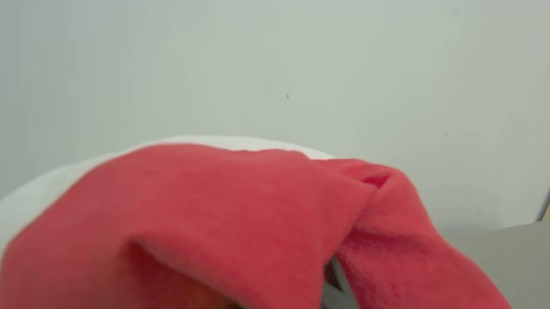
The real-world distance between the point at column 36, row 71 and the point at column 353, row 82 is approximately 23.2 inches.
The estimated depth of the point at column 310, row 141 from the camera is 32.0 inches.
The camera is separated from the point at column 128, row 84 by 24.3 inches.
From the viewpoint of this photo, the point at column 36, row 71 is 21.6 inches away.
Relative to the point at column 353, row 82, the point at column 535, row 58 is further back by 13.3 inches.
The range from the camera to the point at column 161, row 60 is 25.0 inches.
